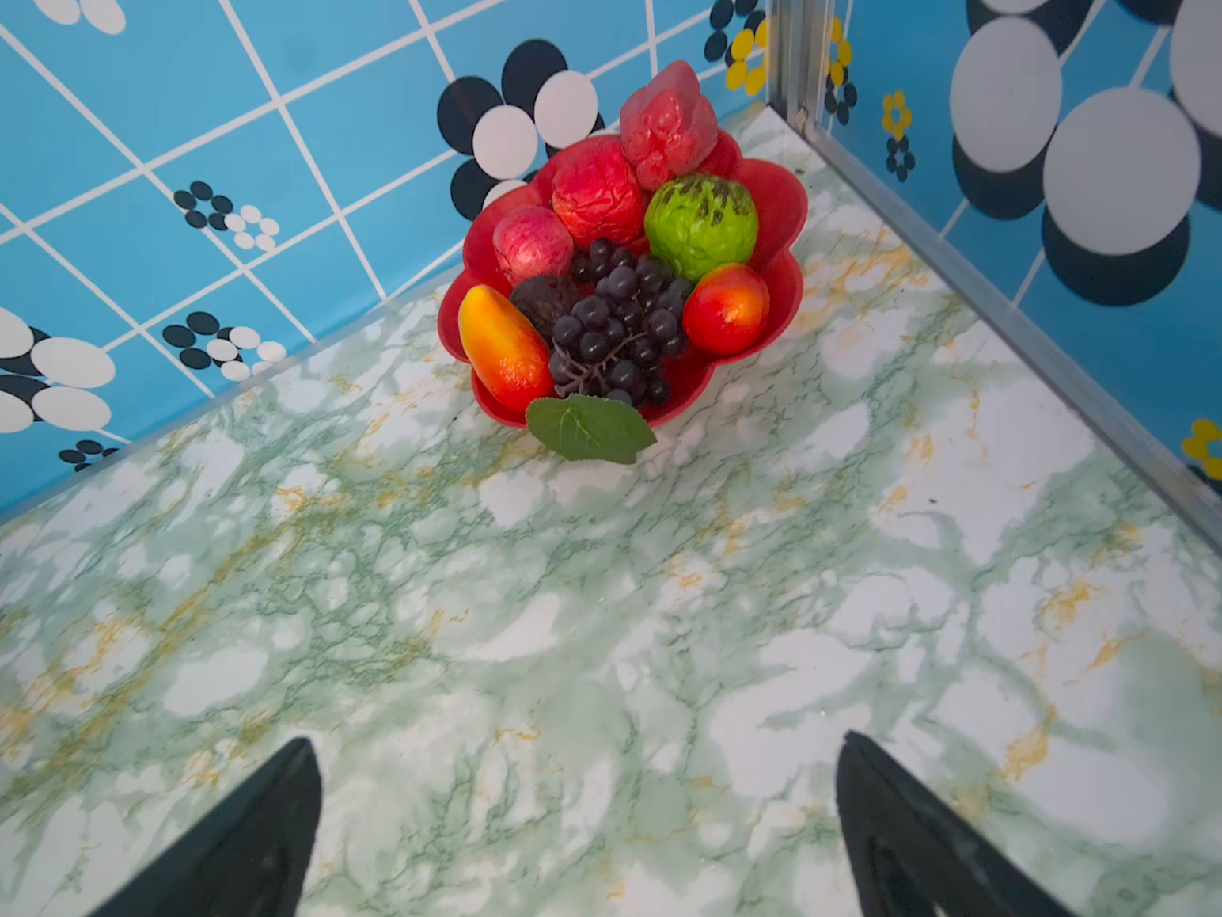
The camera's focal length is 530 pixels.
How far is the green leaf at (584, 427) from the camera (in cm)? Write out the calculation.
Physical size ≈ 7.5 cm
Edge pixels: (527, 423), (653, 433)
Apparent size = √((653 − 527)² + (433 − 423)²) = 126 px
Depth = focal length × physical size ÷ apparent size = 530 × 7.5 ÷ 126 = 31.5 cm
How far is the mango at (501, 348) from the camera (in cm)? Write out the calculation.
Physical size ≈ 4.4 cm
Edge pixels: (473, 368), (534, 327)
Apparent size = √((534 − 473)² + (368 − 327)²) = 73 px
Depth = focal length × physical size ÷ apparent size = 530 × 4.4 ÷ 73 = 31.9 cm
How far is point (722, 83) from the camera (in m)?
0.464
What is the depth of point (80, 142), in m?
0.362
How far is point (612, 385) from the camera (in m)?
0.304
